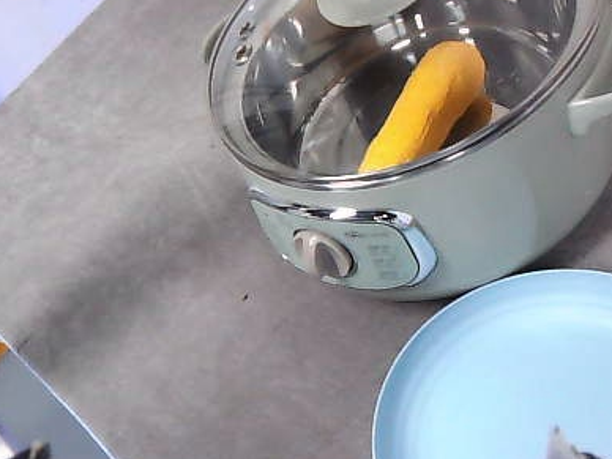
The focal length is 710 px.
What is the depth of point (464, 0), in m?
0.500
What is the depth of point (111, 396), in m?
0.545
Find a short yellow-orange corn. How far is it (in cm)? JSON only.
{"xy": [425, 104], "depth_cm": 45.4}
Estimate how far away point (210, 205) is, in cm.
61.2
